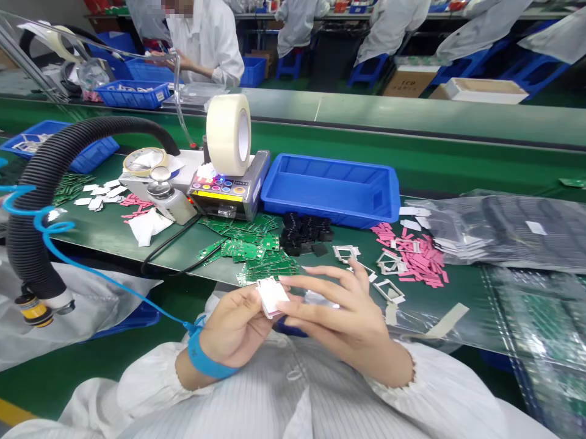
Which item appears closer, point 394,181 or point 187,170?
point 187,170

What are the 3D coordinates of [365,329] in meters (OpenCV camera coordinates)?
(0.055, 0.116, 0.174)

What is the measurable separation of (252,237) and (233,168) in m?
0.186

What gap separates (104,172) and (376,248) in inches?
28.44

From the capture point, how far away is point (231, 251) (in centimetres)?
34.3

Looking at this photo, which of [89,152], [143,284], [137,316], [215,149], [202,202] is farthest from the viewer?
[137,316]

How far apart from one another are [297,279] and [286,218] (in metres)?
0.223

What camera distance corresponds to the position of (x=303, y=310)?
0.587 ft

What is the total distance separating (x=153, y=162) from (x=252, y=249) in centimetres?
29.0

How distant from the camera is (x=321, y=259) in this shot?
38.7cm

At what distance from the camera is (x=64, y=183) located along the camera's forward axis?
1.122 ft

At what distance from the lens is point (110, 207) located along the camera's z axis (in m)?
0.358

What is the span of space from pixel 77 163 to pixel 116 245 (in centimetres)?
32.1

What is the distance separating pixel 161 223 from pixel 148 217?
3.9 centimetres

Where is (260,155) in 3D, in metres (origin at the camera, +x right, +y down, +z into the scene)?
(-0.060, -0.160, 0.351)

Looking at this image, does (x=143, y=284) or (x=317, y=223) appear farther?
(x=143, y=284)

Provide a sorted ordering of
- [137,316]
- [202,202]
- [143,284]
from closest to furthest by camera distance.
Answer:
1. [202,202]
2. [143,284]
3. [137,316]

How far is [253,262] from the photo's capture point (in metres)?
0.344

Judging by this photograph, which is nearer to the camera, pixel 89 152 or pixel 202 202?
pixel 202 202

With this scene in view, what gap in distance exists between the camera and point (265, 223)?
401mm

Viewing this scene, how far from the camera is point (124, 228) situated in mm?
339

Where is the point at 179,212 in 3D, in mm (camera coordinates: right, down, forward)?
(-218, -18, 330)

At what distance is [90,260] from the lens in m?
0.443
